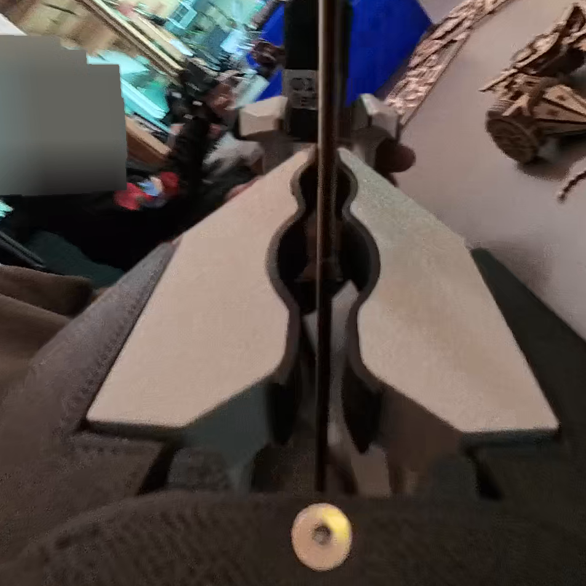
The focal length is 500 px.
From the viewpoint of this photo, the surface at (185, 476) is 65 millimeters away.
The z-distance from the camera to the surface at (473, 213) is 322 millimeters.
Seen from the camera, the surface at (314, 242) lies at a depth of 221 millimeters.
The distance from the surface at (269, 556) to the surface at (185, 476) is 15 millimeters.
The camera is separated from the surface at (186, 504) by 59 millimeters.
